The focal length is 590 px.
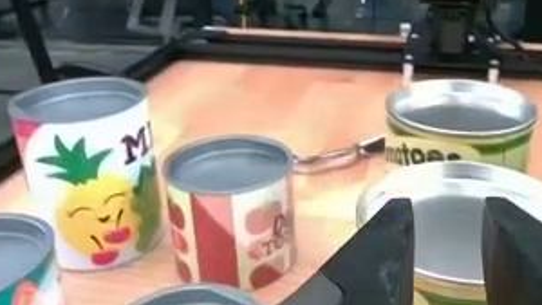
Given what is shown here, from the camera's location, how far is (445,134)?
23.0 centimetres

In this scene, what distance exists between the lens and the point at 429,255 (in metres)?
0.161

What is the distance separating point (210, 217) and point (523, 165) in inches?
5.82

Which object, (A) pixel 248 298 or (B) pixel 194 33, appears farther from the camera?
(B) pixel 194 33

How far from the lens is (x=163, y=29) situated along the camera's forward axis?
11.237 feet

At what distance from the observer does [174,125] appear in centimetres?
62.0

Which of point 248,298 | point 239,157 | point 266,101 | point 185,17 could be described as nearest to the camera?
point 248,298

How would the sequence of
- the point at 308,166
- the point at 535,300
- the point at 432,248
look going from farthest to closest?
1. the point at 308,166
2. the point at 432,248
3. the point at 535,300

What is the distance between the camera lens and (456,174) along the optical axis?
202mm

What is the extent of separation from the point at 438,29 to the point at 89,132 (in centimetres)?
52.8

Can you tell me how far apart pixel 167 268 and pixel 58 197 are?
6.5 cm

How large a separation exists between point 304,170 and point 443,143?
0.925 ft

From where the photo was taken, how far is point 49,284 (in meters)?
0.252

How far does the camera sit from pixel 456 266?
0.155 m

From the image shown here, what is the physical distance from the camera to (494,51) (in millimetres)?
709

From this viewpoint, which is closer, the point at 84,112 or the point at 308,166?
the point at 84,112

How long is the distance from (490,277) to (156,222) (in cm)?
27.7

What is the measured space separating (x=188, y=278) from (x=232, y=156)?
0.221ft

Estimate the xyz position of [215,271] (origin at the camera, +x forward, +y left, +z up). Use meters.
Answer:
(0.306, 0.026, -0.059)

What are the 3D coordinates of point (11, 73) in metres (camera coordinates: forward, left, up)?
(4.004, 1.582, 0.506)

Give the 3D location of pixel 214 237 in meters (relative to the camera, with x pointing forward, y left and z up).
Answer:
(0.297, 0.026, -0.041)

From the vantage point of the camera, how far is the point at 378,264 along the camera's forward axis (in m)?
0.077

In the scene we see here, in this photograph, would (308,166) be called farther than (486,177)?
Yes
